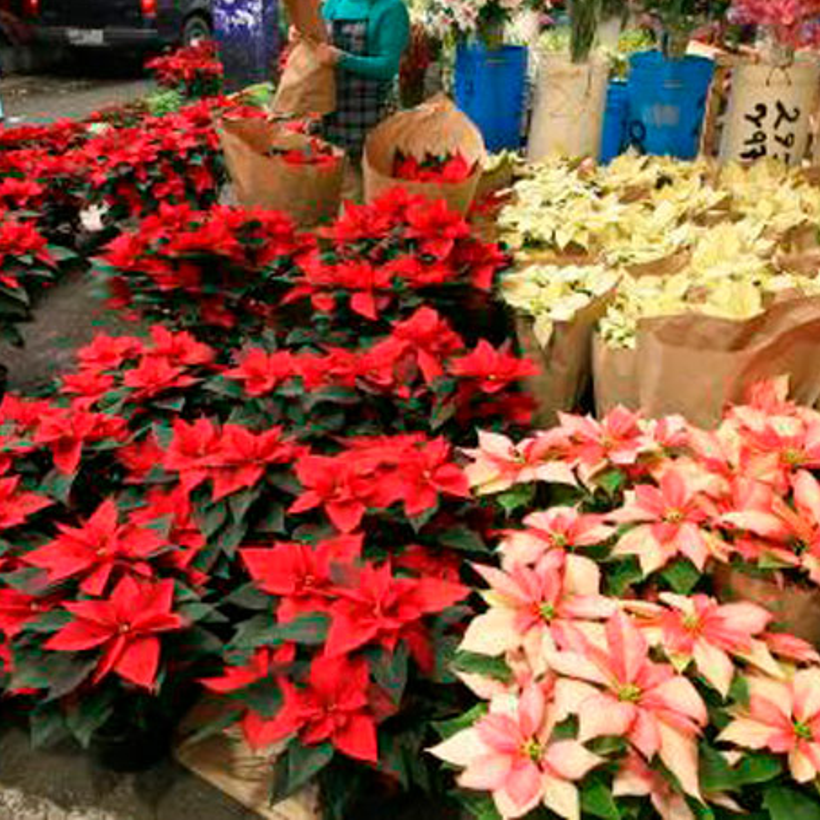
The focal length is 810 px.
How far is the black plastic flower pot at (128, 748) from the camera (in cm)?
192.1
